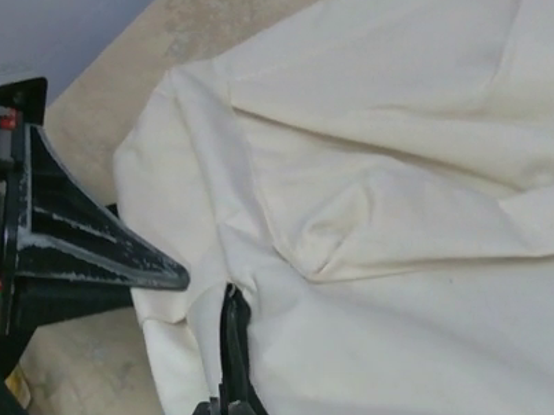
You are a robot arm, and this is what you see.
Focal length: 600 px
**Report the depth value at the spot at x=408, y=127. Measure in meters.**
0.324 m

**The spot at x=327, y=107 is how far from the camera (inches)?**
13.7 in

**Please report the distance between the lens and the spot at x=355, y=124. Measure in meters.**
0.332 m

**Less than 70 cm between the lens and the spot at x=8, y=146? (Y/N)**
Y

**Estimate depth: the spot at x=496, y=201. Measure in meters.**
0.296 m

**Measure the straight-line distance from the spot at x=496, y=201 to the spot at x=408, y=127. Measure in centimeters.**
6.0 cm

